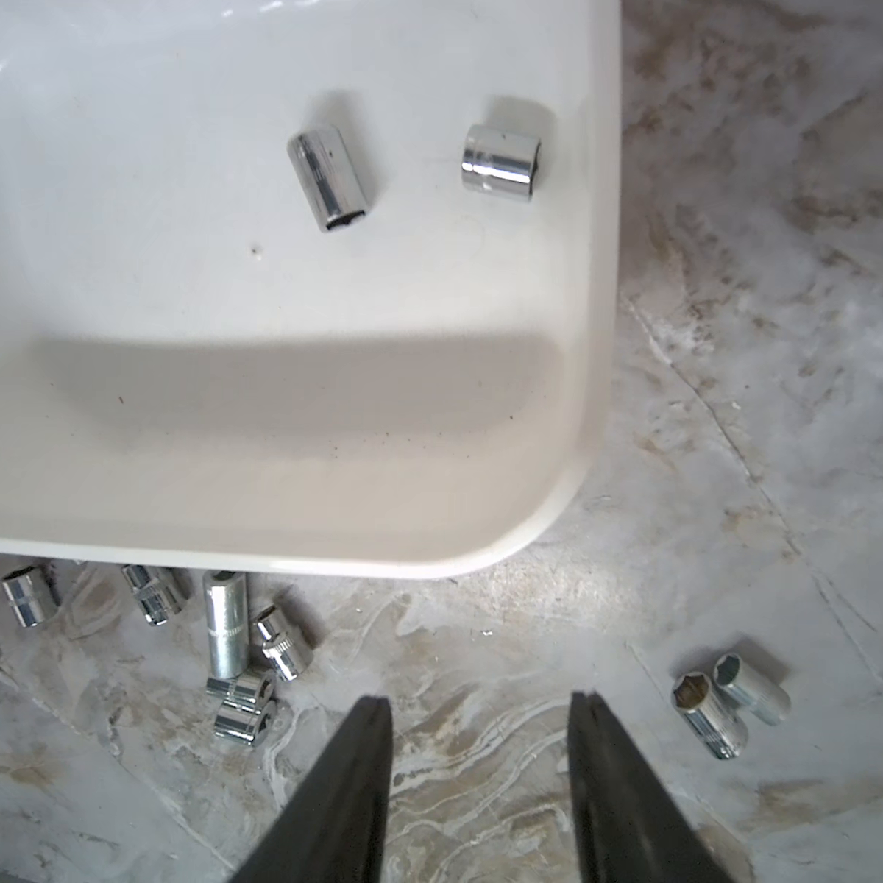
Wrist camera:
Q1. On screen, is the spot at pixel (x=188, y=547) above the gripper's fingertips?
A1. Yes.

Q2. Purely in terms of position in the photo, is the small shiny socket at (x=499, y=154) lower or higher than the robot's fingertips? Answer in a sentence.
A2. The small shiny socket at (x=499, y=154) is higher in the photo.

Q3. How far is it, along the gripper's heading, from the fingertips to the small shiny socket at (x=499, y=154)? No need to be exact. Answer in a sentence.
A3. The approach-axis offset between the TCP and the small shiny socket at (x=499, y=154) is 10 cm.

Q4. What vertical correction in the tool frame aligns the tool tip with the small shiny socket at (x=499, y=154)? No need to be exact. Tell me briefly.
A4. It's 9 cm up.

